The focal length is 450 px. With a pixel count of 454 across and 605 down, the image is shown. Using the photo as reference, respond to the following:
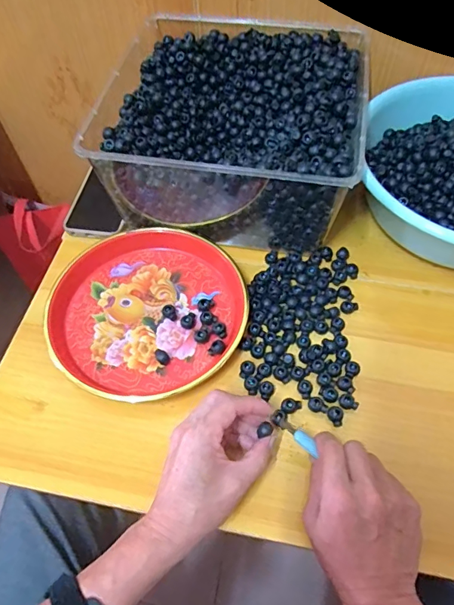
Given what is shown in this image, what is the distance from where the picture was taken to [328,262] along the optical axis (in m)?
0.53

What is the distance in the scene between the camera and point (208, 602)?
0.75 m

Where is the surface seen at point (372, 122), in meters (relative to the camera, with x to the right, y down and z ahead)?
(0.179, -0.222, 0.553)

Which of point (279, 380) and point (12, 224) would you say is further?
point (12, 224)

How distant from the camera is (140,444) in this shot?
0.44 metres

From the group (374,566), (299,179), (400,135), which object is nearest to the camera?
(374,566)

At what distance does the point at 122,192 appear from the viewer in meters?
0.51

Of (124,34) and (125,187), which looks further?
(124,34)

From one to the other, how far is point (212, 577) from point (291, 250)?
1.919ft

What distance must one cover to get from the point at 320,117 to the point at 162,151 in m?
0.18

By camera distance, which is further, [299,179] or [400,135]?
[400,135]

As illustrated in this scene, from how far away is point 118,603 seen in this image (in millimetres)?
324

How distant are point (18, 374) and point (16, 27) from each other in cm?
48.8

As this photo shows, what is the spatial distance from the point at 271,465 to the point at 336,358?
0.424ft

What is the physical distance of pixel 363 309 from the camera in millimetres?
505

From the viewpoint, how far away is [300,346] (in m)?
0.48

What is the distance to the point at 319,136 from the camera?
463 millimetres

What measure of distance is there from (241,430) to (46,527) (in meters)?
0.27

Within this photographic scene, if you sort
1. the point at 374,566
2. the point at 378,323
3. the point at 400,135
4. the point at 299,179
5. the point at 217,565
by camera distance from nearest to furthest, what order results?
the point at 374,566 → the point at 299,179 → the point at 378,323 → the point at 400,135 → the point at 217,565

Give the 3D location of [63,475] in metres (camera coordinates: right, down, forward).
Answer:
(-0.156, 0.166, 0.430)

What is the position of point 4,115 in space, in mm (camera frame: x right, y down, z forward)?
(-381, -321, 770)

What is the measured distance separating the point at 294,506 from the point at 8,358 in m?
0.33

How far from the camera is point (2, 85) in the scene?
71.7 centimetres
